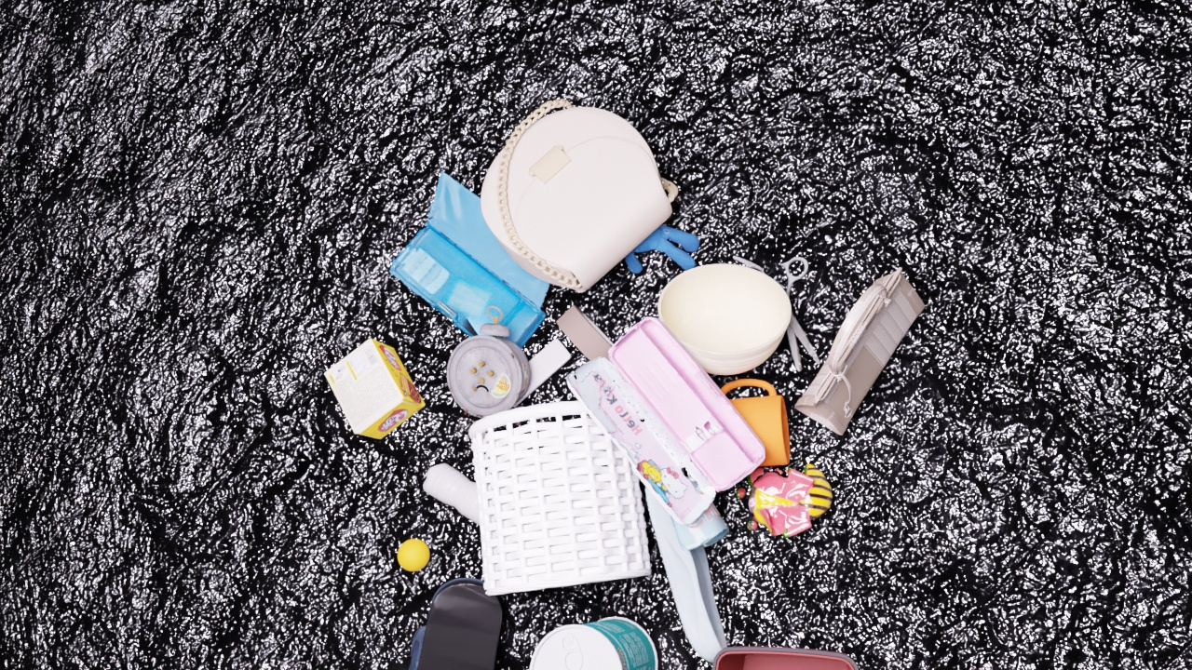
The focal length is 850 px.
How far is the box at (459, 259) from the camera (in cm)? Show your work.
Edges: (423, 227), (542, 321)
Physical size ≈ 20.4 cm
Size in the image = √((542 − 423)² + (321 − 227)²) = 152 px
Depth = focal length × physical size ÷ size in the image = 850 × 20.4 ÷ 152 = 114.1 cm
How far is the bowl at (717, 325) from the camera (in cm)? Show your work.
Edges: (658, 315), (792, 315)
Physical size ≈ 15.7 cm
Size in the image = 792 − 658 = 134 px
Depth = focal length × physical size ÷ size in the image = 850 × 15.7 ÷ 134 = 99.6 cm
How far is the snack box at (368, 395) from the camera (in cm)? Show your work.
Edges: (352, 351), (396, 428)
Physical size ≈ 11.9 cm
Size in the image = √((396 − 352)² + (428 − 351)²) = 89 px
Depth = focal length × physical size ÷ size in the image = 850 × 11.9 ÷ 89 = 113.7 cm
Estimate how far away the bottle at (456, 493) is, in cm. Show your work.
Edges: (424, 478), (482, 514)
Physical size ≈ 8.5 cm
Size in the image = √((482 − 424)² + (514 − 478)²) = 68 px
Depth = focal length × physical size ÷ size in the image = 850 × 8.5 ÷ 68 = 106.2 cm
